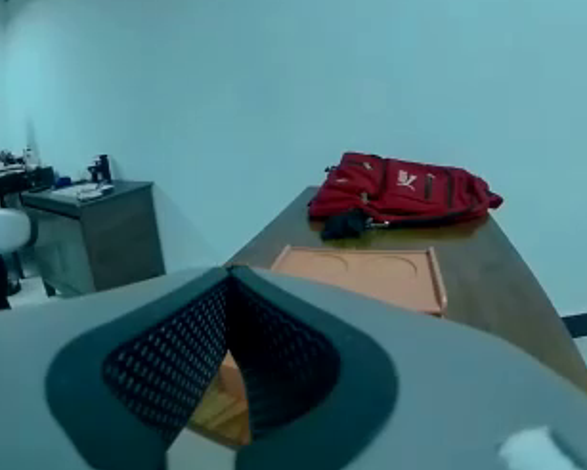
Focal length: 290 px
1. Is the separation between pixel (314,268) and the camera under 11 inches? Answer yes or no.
No.
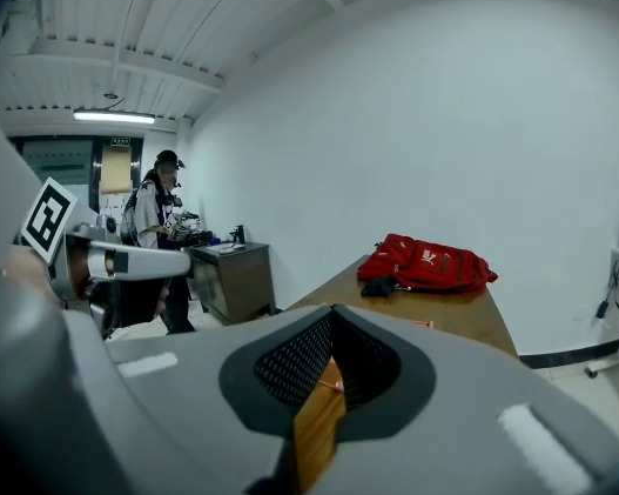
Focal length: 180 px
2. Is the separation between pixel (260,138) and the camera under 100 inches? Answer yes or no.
Yes.
